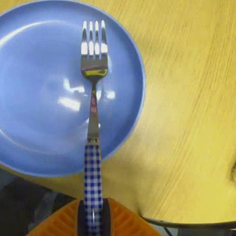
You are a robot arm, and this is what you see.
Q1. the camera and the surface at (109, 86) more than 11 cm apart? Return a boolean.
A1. True

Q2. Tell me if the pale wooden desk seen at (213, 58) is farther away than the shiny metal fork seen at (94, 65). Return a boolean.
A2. True

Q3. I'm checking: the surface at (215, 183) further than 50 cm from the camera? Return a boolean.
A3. False

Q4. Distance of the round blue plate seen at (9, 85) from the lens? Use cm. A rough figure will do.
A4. 24 cm

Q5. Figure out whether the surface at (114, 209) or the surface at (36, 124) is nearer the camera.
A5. The surface at (114, 209)

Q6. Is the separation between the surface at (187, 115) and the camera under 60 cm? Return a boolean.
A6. True

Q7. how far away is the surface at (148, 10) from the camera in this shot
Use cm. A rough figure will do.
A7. 27 cm

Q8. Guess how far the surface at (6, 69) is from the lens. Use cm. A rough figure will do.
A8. 23 cm

